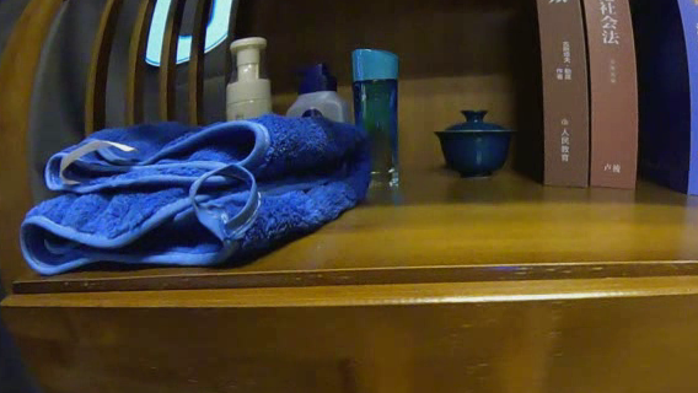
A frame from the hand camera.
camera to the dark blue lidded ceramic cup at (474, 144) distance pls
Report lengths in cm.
That's 34.5 cm.

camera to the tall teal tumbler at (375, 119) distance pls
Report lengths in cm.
That's 37.1 cm.

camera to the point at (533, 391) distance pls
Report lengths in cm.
That's 10.1 cm.

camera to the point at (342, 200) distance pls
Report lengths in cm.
That's 23.6 cm.

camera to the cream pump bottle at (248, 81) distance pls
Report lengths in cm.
That's 39.4 cm.

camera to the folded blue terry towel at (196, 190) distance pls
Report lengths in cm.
That's 15.8 cm.

